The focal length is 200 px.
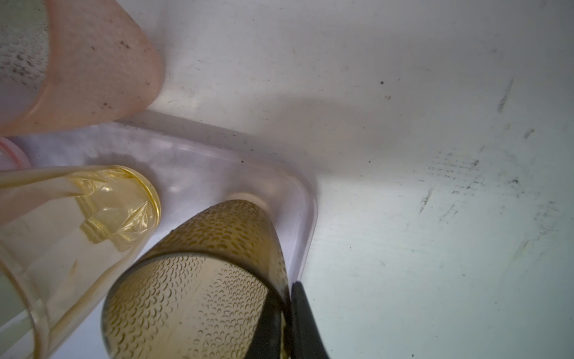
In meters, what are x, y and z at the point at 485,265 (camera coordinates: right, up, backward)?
(0.170, -0.071, -0.171)

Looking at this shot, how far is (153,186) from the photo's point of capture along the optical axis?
149mm

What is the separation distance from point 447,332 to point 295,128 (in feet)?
0.741

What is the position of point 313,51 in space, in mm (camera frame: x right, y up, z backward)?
(18, 76, -132)

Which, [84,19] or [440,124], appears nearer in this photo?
[84,19]

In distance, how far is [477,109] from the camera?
0.142 metres

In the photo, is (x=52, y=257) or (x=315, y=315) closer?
(x=52, y=257)

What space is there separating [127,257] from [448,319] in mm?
262

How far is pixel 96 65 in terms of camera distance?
0.078m

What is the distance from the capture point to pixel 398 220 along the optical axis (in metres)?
0.161

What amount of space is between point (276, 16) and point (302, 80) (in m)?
0.039

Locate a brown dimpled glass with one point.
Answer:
(198,280)

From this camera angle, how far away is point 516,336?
190mm

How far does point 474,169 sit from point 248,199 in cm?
17.2

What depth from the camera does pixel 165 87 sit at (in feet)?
0.445

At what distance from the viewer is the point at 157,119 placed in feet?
0.459

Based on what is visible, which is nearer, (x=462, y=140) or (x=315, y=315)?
(x=462, y=140)

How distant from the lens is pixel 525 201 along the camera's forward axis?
159mm

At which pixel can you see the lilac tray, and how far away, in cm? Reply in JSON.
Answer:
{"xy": [305, 201], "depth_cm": 15.1}
